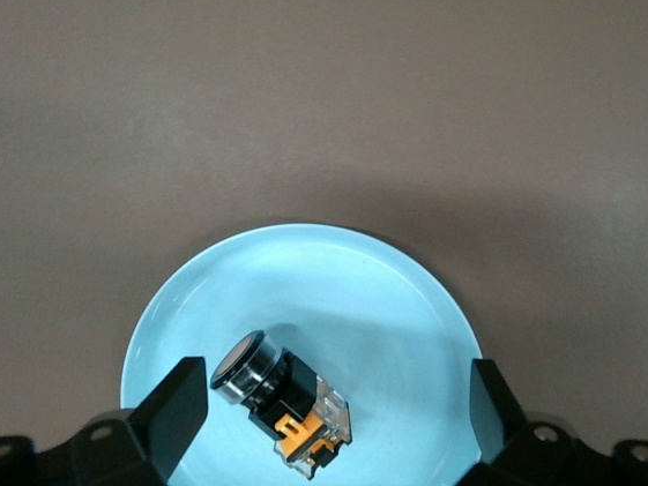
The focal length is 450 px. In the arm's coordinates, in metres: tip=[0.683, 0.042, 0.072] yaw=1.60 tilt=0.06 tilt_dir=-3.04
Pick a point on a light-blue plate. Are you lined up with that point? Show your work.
Light-blue plate: pixel (363, 301)
Spot straight below the gripper: (347, 328)
Error right in the image ~ 0.008 m
Error up in the image ~ 0.015 m
Image right, in the arm's axes = (cos(yaw), sin(yaw)) = (cos(1.60), sin(1.60)) = (-0.029, 1.000)
Image up, in the arm's axes = (-sin(yaw), cos(yaw)) = (-1.000, -0.029)
Move = error right * image right + error up * image up = 0.008 * (-0.029, 1.000) + 0.015 * (-1.000, -0.029) = (-0.015, 0.008) m
New position = tip + move = (0.683, 0.042) + (-0.015, 0.008) = (0.668, 0.050) m
Distance to move = sqrt((-0.015)**2 + 0.008**2) = 0.017 m
Lined up (within 0.02 m)? 0.017 < 0.02, so yes
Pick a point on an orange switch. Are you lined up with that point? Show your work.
Orange switch: pixel (281, 403)
Spot straight below the gripper: (347, 328)
Error right in the image ~ -0.030 m
Error up in the image ~ -0.026 m
Image right, in the arm's axes = (cos(yaw), sin(yaw)) = (cos(1.60), sin(1.60)) = (-0.029, 1.000)
Image up, in the arm's axes = (-sin(yaw), cos(yaw)) = (-1.000, -0.029)
Move = error right * image right + error up * image up = -0.030 * (-0.029, 1.000) + (-0.026) * (-1.000, -0.029) = (0.027, -0.029) m
New position = tip + move = (0.683, 0.042) + (0.027, -0.029) = (0.710, 0.013) m
Distance to move = sqrt(0.027**2 + (-0.029)**2) = 0.040 m
Lined up (within 0.02 m)? 0.040 >= 0.02, so no
